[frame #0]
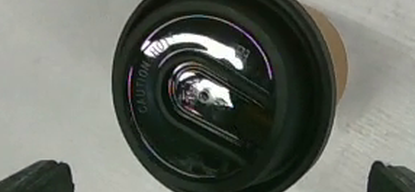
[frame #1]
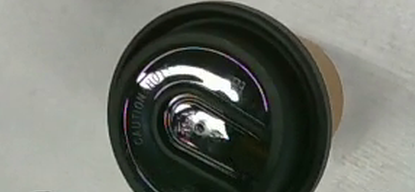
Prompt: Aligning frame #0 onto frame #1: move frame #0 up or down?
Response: Down

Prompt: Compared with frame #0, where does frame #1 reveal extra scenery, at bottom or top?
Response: Top

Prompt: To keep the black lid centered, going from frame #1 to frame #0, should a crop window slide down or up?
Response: Up

